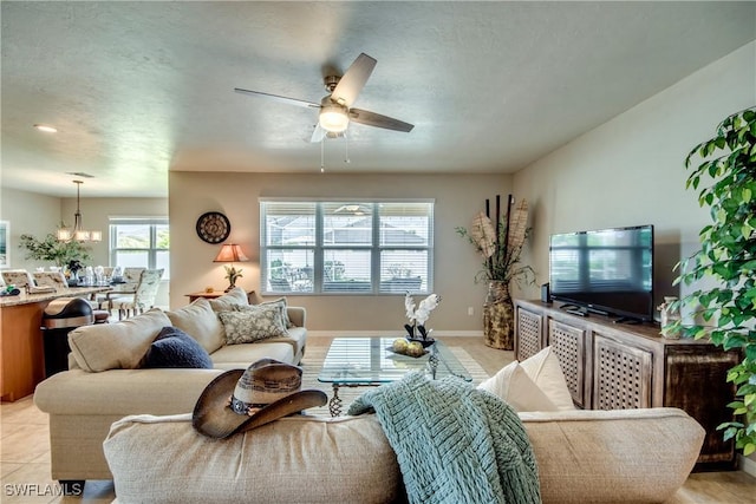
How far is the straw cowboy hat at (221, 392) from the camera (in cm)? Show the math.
Endpoints: (198, 432), (321, 390)
Physical span ≈ 32.2 cm
Apparent span = √((321 - 198)² + (432 - 390)²) = 130 px
Focal length ≈ 350 px
Depth = focal length · physical span / apparent span = 350 · 32.2 / 130 = 86.7 cm
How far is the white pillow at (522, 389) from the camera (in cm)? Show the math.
Endpoints: (512, 362), (554, 411)
Physical span ≈ 19.8 cm
Apparent span = √((554 - 512)² + (411 - 362)²) = 65 px
Depth = focal length · physical span / apparent span = 350 · 19.8 / 65 = 106.6 cm
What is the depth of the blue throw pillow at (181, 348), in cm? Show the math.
Endpoints: (142, 360), (212, 361)
Physical span ≈ 38.6 cm
Apparent span = √((212 - 142)² + (361 - 360)²) = 70 px
Depth = focal length · physical span / apparent span = 350 · 38.6 / 70 = 193.0 cm
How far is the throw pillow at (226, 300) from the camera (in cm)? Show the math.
Endpoints: (210, 304), (247, 294)
Physical span ≈ 37.4 cm
Apparent span = √((247 - 210)² + (304 - 294)²) = 38 px
Depth = focal length · physical span / apparent span = 350 · 37.4 / 38 = 344.5 cm
